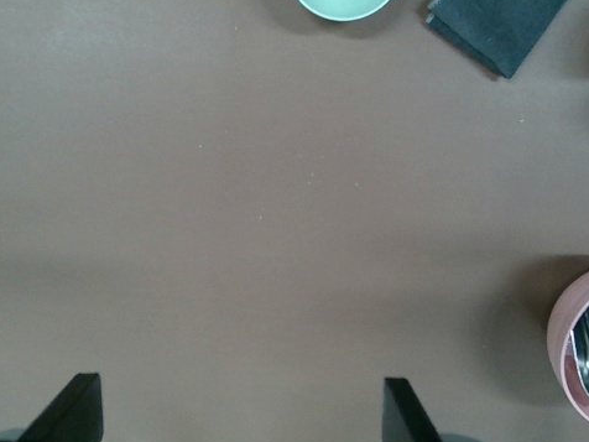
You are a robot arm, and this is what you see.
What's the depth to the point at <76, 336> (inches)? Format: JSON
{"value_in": 23.2}
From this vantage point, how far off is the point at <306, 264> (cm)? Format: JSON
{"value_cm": 56.9}
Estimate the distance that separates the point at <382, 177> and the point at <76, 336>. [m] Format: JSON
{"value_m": 0.422}
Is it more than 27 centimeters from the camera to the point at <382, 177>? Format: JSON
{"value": true}
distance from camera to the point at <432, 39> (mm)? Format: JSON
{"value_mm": 513}
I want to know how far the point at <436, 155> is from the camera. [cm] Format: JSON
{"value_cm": 54.1}
